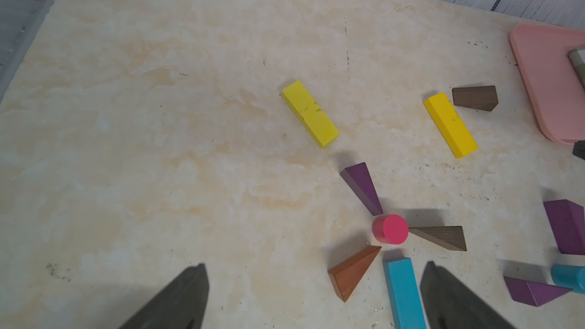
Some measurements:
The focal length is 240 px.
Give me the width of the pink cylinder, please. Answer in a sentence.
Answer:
The pink cylinder is approximately 39 millimeters in width.
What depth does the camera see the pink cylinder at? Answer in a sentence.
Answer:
Seen from the camera, the pink cylinder lies at a depth of 262 millimeters.
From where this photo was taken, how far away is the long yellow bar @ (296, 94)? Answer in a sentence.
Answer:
The long yellow bar @ (296, 94) sits 314 millimeters from the camera.
